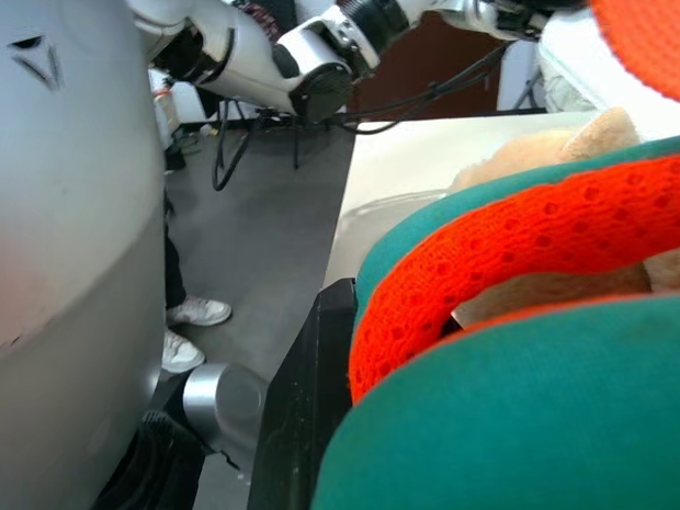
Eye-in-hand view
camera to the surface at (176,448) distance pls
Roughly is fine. 350 mm
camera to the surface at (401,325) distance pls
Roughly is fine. 62 mm
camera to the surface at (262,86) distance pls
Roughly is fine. 344 mm
